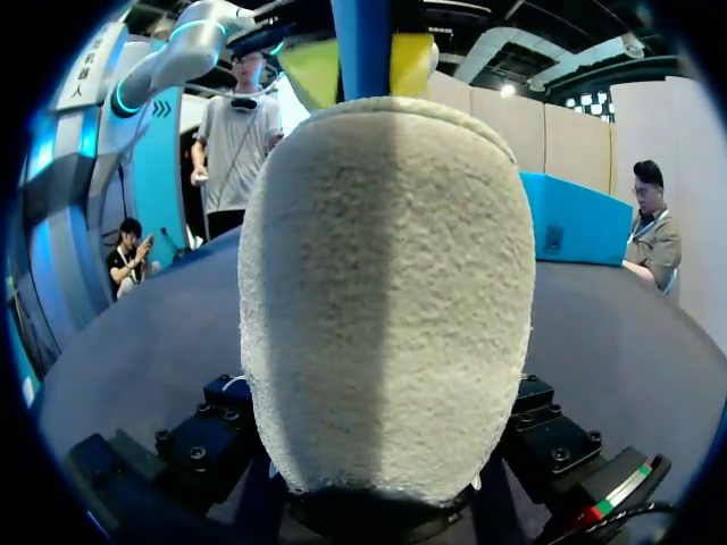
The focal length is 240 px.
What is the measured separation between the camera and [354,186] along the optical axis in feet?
0.139

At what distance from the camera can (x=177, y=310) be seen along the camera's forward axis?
0.623 feet

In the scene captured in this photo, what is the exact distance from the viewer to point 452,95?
1.594 metres

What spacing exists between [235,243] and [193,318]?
0.275m

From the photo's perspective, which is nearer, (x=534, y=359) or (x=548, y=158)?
(x=534, y=359)

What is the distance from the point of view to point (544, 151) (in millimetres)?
1716

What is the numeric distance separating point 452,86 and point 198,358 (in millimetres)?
2417

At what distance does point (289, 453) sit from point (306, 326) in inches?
1.42

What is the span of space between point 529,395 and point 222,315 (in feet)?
0.781

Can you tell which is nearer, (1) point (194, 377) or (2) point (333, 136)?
(2) point (333, 136)

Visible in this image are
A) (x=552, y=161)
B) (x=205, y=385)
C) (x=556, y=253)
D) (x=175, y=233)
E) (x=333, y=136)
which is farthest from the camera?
(x=175, y=233)

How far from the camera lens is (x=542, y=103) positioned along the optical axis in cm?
150.0

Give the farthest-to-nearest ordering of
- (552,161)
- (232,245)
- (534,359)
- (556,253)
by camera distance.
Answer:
(552,161)
(232,245)
(556,253)
(534,359)

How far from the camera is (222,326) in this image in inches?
6.87

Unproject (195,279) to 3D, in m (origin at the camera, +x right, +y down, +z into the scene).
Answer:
(-0.253, 0.001, 0.259)

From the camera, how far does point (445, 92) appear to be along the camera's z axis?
5.095ft

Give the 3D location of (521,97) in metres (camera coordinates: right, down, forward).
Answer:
(1.422, -1.824, 1.545)

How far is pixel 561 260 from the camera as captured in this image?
0.331m

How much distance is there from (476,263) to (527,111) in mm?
2694

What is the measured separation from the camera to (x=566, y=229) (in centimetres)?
30.7

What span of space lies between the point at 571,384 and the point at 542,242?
0.280m

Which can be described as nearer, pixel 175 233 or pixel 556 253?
pixel 556 253

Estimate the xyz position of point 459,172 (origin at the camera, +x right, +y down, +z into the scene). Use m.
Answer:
(0.016, -0.022, 0.043)
